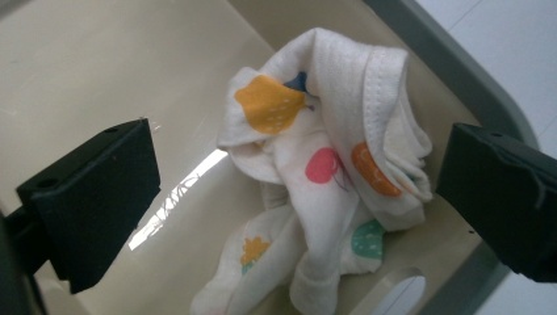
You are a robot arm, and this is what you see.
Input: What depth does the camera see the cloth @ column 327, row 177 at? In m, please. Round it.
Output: around 0.11 m
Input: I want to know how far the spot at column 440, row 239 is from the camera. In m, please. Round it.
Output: around 0.11 m
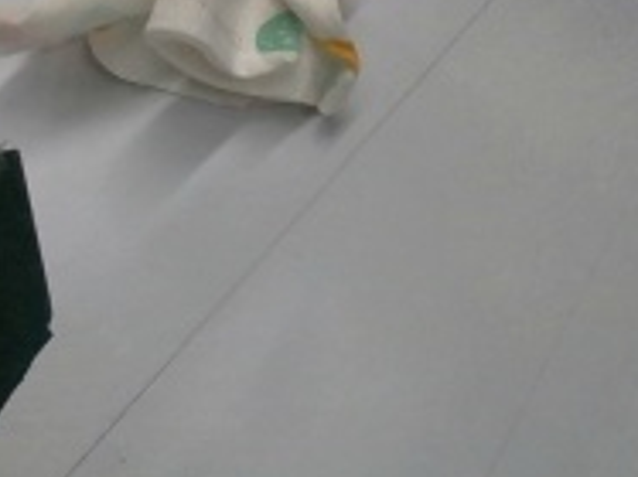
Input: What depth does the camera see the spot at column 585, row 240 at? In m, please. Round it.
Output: around 0.26 m
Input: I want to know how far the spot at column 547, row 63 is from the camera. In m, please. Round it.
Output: around 0.30 m
